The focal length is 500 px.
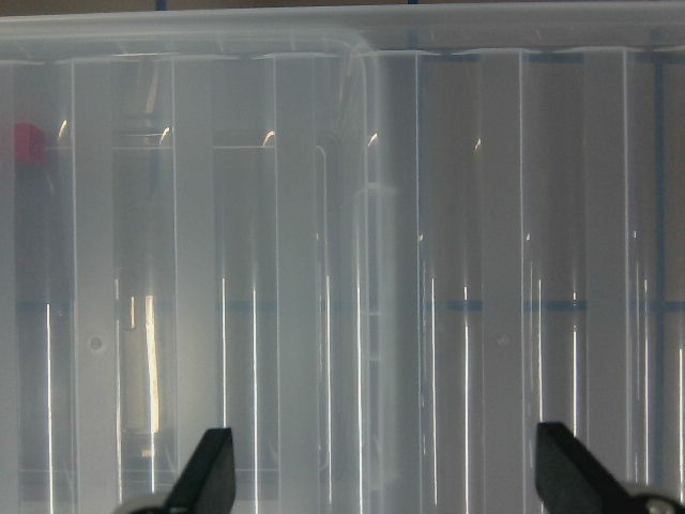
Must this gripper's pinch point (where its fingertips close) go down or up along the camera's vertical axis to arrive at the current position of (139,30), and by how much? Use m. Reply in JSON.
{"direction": "up", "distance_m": 0.195}

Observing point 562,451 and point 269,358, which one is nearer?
point 562,451

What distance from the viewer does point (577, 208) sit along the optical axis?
1.568ft

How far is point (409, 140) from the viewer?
1.561 ft

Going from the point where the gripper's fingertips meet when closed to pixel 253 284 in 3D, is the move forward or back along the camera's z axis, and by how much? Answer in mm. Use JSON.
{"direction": "forward", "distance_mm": 312}

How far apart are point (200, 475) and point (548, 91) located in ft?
1.56

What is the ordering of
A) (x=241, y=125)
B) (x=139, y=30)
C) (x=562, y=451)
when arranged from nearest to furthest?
(x=562, y=451), (x=139, y=30), (x=241, y=125)

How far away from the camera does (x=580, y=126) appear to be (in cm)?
47.8

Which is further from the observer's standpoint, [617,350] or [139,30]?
[617,350]

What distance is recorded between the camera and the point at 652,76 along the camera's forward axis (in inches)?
18.81

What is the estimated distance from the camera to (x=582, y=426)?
0.48 meters

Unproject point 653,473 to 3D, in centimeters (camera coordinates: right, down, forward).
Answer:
(29.9, 21.0, 47.9)

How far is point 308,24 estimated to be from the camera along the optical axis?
0.29 metres

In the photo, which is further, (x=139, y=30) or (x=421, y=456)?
(x=421, y=456)

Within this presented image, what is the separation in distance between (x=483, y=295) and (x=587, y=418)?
6.13 inches

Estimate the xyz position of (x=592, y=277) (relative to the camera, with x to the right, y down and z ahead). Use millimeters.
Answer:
(238, 20, 478)

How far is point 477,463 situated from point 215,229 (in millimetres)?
335

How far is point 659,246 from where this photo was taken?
47.8 centimetres

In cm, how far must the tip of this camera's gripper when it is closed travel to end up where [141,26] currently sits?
27.7

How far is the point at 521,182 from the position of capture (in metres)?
0.48

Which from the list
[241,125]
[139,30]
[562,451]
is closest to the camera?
[562,451]

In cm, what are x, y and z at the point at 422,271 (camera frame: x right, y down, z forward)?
(7.4, 1.4, 47.6)

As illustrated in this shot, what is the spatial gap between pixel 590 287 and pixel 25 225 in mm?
543

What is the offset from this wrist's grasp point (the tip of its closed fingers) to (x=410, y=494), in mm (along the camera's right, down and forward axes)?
(51, 170, 317)

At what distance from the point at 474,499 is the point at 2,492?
453 millimetres

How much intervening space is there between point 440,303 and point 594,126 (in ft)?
0.74

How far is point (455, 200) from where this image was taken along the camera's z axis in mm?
477
